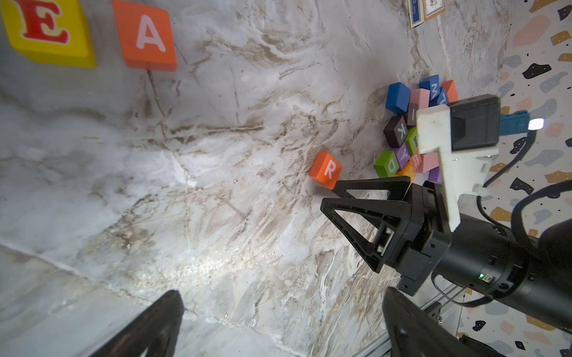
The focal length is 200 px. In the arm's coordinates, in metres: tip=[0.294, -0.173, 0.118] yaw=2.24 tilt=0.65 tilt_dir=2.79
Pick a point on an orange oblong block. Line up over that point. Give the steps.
Orange oblong block: pixel (326, 169)
Where the gripper would land: (219, 230)
Offset right in the image ≈ 0.111 m
Offset up in the image ≈ 0.047 m
Image right, in the arm's axes = (cos(yaw), sin(yaw)) = (cos(2.24), sin(2.24)) = (-0.620, 0.784)
Image up, in the arm's axes = (-sin(yaw), cos(yaw)) = (-0.784, -0.620)
Move = offset right × image right + offset up × image up = 0.111 × (-0.620, 0.784) + 0.047 × (-0.784, -0.620) = (-0.106, 0.058) m
Goal = tip + move = (0.294, -0.173) + (-0.106, 0.058) = (0.188, -0.115) m
Distance to move = √((-0.106)² + 0.058²) = 0.121 m
Lined up already (within 0.02 m)? 0.121 ≥ 0.02, so no
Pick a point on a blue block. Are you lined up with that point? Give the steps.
Blue block: pixel (400, 93)
Where the gripper would land: (219, 230)
Offset right in the image ≈ 0.237 m
Offset up in the image ≈ 0.137 m
Image right, in the arm's axes = (cos(yaw), sin(yaw)) = (cos(2.24), sin(2.24)) = (-0.620, 0.784)
Image up, in the arm's axes = (-sin(yaw), cos(yaw)) = (-0.784, -0.620)
Move = offset right × image right + offset up × image up = 0.237 × (-0.620, 0.784) + 0.137 × (-0.784, -0.620) = (-0.254, 0.101) m
Goal = tip + move = (0.294, -0.173) + (-0.254, 0.101) = (0.040, -0.072) m
Distance to move = √((-0.254)² + 0.101²) = 0.273 m
Lined up (within 0.02 m)? 0.273 ≥ 0.02, so no
